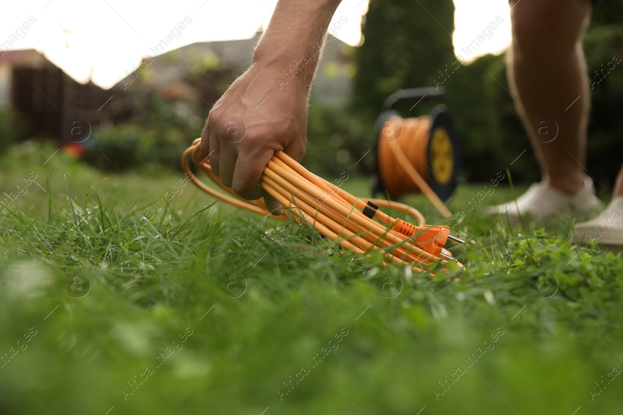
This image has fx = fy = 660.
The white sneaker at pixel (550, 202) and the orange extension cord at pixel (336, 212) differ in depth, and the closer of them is the orange extension cord.
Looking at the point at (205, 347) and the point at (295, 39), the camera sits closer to the point at (205, 347).
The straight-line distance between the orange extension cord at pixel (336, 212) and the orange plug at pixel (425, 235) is 116 mm.
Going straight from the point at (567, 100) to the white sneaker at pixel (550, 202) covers 204 mm.
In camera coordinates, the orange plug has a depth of 829 mm.
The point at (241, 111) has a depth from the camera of 826 mm.
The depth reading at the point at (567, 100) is 1295 mm.
